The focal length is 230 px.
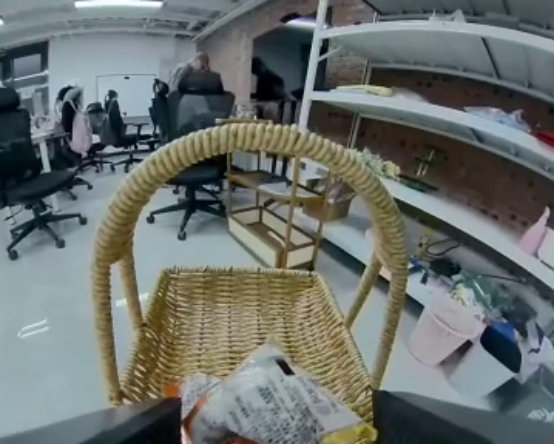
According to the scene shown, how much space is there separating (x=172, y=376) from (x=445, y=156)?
1.858 meters

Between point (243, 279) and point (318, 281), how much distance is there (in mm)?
73

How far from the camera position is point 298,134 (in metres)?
0.077

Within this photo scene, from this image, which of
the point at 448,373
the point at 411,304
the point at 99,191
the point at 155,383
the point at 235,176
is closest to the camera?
the point at 155,383

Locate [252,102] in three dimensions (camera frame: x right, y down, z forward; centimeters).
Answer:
(-26.6, -133.0, 253.9)

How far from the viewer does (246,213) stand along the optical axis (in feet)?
5.893

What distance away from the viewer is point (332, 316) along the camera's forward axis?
17.7 centimetres

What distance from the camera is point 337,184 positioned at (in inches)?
63.51

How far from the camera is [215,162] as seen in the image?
172.4 cm

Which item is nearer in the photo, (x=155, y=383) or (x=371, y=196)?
(x=371, y=196)

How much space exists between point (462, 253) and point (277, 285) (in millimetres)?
1676

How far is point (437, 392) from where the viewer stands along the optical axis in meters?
0.686

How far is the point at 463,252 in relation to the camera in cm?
132.3

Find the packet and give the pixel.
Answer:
[269,415]

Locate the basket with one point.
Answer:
[239, 315]

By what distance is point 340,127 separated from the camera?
2.133 m

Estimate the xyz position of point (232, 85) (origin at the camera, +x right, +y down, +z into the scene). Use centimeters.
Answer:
(-68.9, -218.5, 356.8)

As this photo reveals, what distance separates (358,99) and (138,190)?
4.689 feet

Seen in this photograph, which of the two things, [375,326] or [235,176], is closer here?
[375,326]
